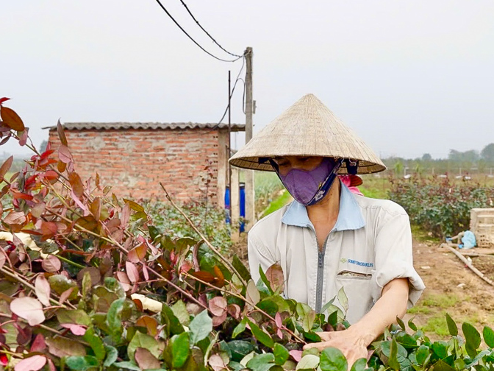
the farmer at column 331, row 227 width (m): 0.45
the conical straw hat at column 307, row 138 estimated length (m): 0.41
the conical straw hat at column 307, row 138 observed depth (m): 2.10
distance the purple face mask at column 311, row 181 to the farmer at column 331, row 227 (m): 0.19
